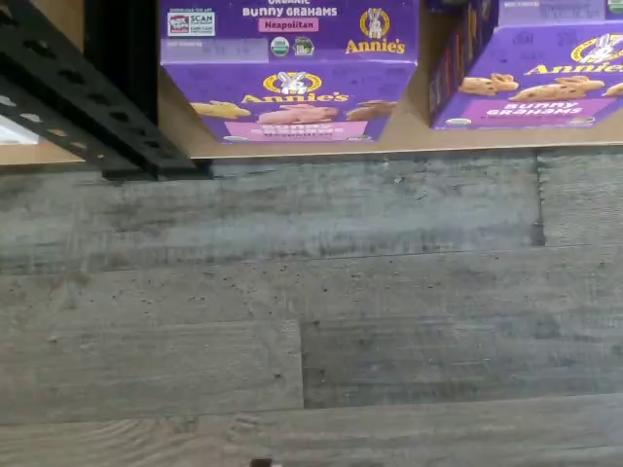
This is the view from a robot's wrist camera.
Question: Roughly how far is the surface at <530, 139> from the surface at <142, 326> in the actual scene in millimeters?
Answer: 395 millimeters

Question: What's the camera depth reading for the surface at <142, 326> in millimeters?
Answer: 567 millimeters

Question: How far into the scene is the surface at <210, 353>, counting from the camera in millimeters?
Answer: 564 millimeters

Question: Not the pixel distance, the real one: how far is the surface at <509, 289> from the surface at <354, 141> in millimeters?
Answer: 211 millimeters

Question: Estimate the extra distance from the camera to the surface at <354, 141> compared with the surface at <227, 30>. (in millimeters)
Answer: 190 millimeters

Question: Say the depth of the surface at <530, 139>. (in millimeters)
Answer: 510 millimeters

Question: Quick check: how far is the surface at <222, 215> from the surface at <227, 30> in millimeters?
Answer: 285 millimeters

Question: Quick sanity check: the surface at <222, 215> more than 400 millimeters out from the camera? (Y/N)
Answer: Y

